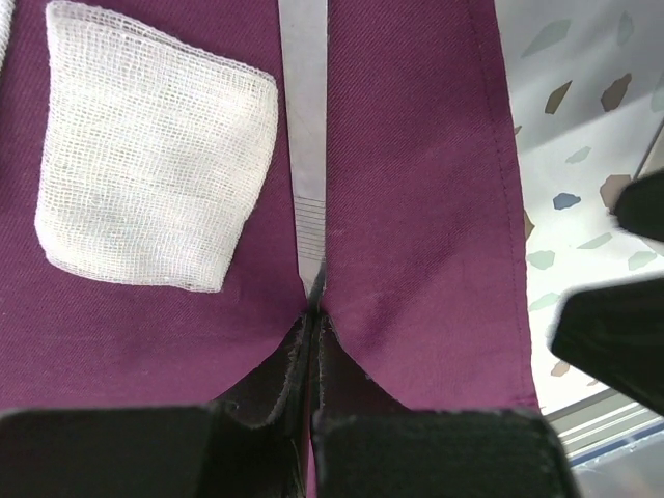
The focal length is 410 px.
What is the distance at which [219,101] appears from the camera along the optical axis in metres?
0.092

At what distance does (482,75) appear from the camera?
106mm

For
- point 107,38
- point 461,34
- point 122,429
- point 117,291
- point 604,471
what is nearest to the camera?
point 122,429

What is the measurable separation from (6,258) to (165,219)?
4.4 cm

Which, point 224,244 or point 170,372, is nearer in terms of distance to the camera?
point 224,244

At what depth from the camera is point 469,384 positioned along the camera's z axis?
20.0cm

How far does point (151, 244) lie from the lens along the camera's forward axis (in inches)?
4.33

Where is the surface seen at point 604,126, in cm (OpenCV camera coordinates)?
(8.7, -4.1, 13.0)

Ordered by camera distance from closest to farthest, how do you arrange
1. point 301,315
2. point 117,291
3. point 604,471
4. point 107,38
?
point 107,38, point 117,291, point 301,315, point 604,471

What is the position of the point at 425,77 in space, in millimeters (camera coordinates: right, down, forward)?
(22, -45, 103)

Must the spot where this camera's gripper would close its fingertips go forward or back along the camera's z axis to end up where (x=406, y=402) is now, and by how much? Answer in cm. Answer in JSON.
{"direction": "forward", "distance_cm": 4.9}

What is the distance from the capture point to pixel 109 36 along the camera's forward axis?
78 millimetres

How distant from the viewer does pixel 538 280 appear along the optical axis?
0.565ft

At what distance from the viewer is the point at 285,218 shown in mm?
119

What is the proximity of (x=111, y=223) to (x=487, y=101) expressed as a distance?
105 mm

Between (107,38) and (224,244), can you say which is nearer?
(107,38)

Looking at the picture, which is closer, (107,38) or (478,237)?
(107,38)

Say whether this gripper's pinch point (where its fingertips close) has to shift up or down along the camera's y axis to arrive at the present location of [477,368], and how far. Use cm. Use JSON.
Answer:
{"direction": "down", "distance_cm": 3.1}

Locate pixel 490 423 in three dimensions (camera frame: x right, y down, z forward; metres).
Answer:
(0.012, 0.014, 0.033)

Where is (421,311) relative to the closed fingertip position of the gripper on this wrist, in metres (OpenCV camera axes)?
(0.040, -0.001, 0.009)

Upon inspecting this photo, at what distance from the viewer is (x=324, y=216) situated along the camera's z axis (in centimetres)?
12.2

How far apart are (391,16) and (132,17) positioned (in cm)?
5.6

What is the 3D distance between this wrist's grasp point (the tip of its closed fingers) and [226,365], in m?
0.038

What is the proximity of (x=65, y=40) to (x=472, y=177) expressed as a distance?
10.8 centimetres

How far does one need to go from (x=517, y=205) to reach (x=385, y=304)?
2.26 inches

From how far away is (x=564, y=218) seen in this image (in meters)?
0.152
